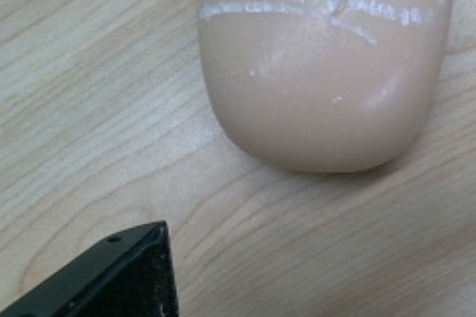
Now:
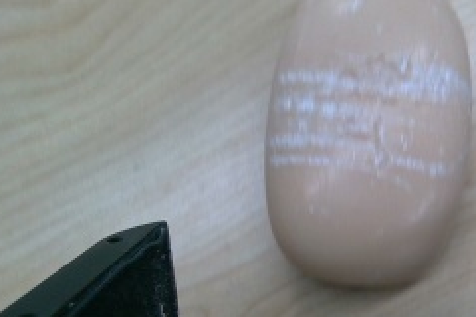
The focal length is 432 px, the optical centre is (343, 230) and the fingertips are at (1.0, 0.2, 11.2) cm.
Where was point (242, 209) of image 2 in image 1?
[182, 89]
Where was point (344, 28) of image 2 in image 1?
out of view
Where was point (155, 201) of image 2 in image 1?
[78, 81]
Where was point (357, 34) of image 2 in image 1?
out of view
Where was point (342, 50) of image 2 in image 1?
out of view
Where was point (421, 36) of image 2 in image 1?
out of view
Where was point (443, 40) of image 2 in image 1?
out of view
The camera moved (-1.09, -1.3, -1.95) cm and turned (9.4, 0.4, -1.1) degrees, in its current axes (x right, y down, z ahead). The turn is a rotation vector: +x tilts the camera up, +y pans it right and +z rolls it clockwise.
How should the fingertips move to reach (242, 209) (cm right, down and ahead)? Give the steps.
In image 1: (182, 89)
Lens distortion: small
Without the rotation = (182, 89) rotated by (-9.4, -0.4, 1.1) degrees = (187, 161)
Disparity in x = 187 − 242 = -55 px
Pixels from centre = 187 − 343 = -156 px
Depth = (focal length × move right − pixels from centre × move ahead) ÷ disparity = (432 × (-1.09) − (-156) × (-1.95)) ÷ (-55) = (-470.88 − 304.2) ÷ (-55) = -775.08 ÷ (-55) = 14.1 cm
Right of the camera = (x − centre x) × depth ÷ focal length = (242 − 343) × 14.1 ÷ 432 = -3.3 cm
Down from the camera = (y − centre y) × depth ÷ focal length = (209 − 230) × 14.1 ÷ 432 = -0.7 cm
Offset = (right, down, depth) − fingertips = (-3.3, -0.7, 14.1) − (1.0, 0.2, 11.2) = (-4.3, -0.9, 2.9) cm
Between the fingers? no
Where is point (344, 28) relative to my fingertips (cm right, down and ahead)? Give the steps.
In image 1: out of view, so can't triangulate
Depth ≈ 11.8 cm
Right of the camera = (x − centre x) × depth ÷ focal length = (344 − 343) × 11.8 ÷ 432 = 0.0 cm
Down from the camera = (y − centre y) × depth ÷ focal length = (28 − 230) × 11.8 ÷ 432 = -5.5 cm
Offset = (right, down, depth) − fingertips = (0.0, -5.5, 11.8) − (1.0, 0.2, 11.2) = (-1.0, -5.7, 0.6) cm
Between the fingers? no
